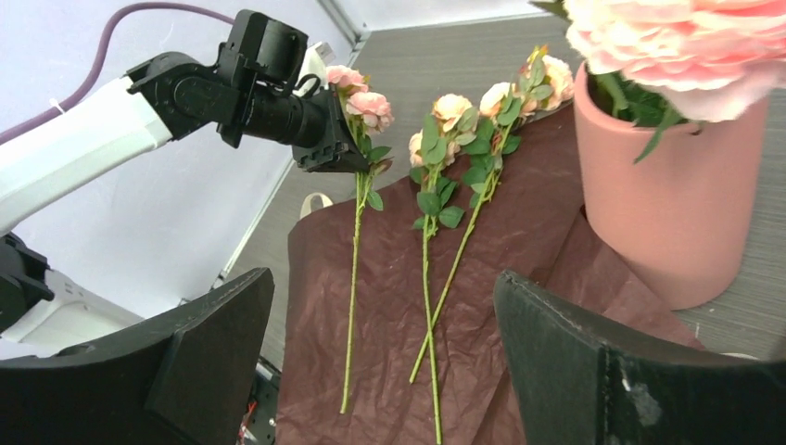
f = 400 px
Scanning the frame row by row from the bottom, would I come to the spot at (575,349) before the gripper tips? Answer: Yes
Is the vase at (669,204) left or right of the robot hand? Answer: Right
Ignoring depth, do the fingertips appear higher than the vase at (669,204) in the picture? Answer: No
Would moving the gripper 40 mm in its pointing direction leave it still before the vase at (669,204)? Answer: Yes
